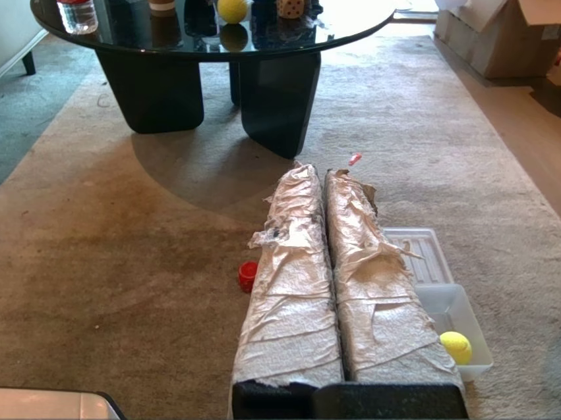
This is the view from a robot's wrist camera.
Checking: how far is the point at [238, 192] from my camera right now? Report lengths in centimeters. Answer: About 118.7 cm.
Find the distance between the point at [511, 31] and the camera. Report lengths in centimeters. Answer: Estimated at 165.7 cm.
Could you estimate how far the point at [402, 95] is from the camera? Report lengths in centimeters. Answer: 166.0 cm or so.
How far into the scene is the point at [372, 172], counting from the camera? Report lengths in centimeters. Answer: Maybe 127.1 cm.
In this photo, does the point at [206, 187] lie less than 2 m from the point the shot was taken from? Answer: Yes.
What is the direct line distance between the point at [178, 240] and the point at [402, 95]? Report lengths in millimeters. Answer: ~1087 mm
